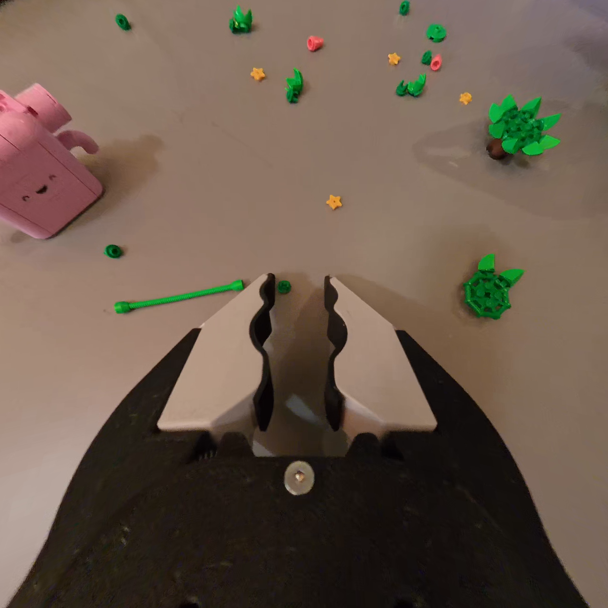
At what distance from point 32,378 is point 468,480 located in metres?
0.190

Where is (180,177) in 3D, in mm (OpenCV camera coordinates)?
(-80, -81, 164)

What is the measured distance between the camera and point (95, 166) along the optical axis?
0.526 ft

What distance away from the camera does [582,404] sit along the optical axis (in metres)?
0.155

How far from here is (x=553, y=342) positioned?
163 mm

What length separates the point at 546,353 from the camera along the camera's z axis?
0.527 feet

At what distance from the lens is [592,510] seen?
0.141 metres

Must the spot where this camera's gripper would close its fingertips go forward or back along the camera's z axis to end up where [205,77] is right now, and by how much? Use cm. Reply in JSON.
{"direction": "forward", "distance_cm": 3.1}

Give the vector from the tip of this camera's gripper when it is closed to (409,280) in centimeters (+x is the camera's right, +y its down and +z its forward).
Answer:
(6.8, -0.1, 1.1)

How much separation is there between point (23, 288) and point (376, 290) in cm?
20.0

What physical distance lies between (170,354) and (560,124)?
323 mm

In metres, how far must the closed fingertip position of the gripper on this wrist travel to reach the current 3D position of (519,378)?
0.144

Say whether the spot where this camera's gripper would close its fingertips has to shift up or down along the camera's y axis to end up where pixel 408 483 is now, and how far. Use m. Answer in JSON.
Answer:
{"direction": "down", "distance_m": 0.049}

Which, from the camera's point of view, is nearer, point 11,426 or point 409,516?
point 409,516

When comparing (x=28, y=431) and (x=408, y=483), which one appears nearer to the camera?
(x=408, y=483)

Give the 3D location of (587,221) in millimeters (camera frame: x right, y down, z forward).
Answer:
(208, -61, 187)

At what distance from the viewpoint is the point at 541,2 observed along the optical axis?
23.9 cm

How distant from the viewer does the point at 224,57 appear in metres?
0.190

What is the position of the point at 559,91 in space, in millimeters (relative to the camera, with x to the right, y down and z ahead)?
(215, -178, 215)

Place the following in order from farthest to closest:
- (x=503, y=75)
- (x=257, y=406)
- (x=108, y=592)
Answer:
1. (x=503, y=75)
2. (x=257, y=406)
3. (x=108, y=592)

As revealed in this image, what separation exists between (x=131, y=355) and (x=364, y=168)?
18.8 centimetres

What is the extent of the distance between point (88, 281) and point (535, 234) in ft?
0.952

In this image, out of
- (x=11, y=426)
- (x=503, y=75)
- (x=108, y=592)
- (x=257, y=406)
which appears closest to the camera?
(x=108, y=592)

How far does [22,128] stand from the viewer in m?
0.110

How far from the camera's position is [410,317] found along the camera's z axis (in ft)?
0.518

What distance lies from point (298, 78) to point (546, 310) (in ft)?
0.759

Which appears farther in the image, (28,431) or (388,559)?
(28,431)
